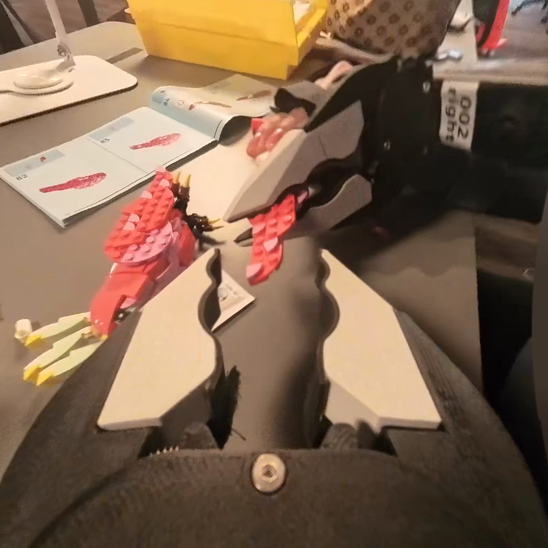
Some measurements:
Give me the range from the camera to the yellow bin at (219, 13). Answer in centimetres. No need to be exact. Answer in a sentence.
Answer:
The yellow bin at (219, 13) sits about 43 centimetres away.
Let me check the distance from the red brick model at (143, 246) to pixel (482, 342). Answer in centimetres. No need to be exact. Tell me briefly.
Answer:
Around 36 centimetres, point to point.
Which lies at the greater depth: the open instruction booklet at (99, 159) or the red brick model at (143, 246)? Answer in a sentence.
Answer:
The open instruction booklet is deeper.
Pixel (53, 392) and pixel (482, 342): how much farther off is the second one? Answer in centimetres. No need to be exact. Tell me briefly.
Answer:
Roughly 15 centimetres farther from the camera.
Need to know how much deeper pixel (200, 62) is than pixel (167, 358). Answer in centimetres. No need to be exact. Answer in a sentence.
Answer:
Pixel (200, 62) is farther by 42 centimetres.
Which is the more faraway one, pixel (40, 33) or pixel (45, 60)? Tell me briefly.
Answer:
Looks like pixel (40, 33).
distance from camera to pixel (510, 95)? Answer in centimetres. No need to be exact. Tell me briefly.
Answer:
Close to 14 centimetres.
